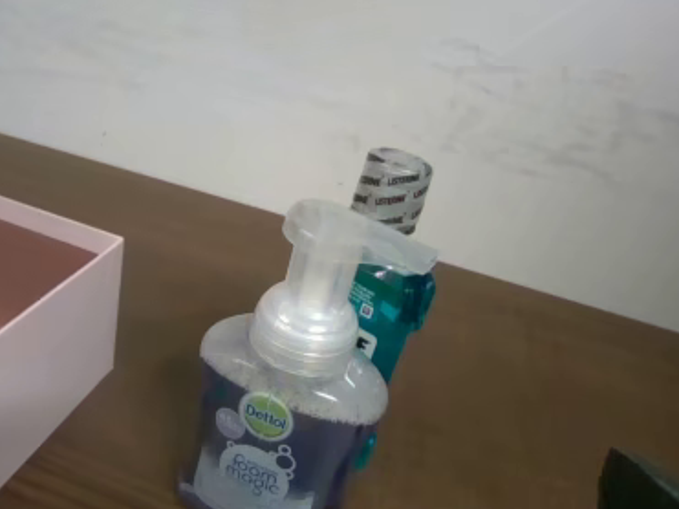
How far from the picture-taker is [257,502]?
0.259 meters

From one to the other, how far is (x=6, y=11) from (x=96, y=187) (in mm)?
216

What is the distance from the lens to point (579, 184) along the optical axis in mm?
601

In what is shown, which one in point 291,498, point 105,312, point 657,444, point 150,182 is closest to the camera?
point 291,498

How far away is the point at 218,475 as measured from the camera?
26.1cm

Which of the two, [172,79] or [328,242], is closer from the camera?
[328,242]

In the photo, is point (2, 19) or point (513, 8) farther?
point (2, 19)

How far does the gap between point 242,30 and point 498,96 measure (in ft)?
0.825

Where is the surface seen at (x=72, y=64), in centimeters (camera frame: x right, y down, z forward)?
(-28.6, -20.3, 61.2)

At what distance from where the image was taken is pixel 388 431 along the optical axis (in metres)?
0.379

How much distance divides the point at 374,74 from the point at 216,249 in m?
0.226

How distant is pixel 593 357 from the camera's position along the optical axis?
54.5cm

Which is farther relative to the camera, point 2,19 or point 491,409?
point 2,19

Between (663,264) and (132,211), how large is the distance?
20.58 inches

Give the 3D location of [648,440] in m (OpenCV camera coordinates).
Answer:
(0.222, 0.135, 0.452)

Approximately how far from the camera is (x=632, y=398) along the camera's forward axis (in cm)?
50.1

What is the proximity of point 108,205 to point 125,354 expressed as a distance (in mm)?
234

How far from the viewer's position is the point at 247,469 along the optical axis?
253 mm

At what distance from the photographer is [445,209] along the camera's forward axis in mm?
625

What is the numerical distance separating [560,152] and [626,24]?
117 mm

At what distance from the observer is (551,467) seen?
1.284 ft

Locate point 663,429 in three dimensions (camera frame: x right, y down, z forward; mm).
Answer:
(242, 132, 471)

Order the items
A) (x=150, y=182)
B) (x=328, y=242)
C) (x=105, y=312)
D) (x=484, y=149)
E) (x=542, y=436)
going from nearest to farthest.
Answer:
(x=328, y=242), (x=105, y=312), (x=542, y=436), (x=484, y=149), (x=150, y=182)
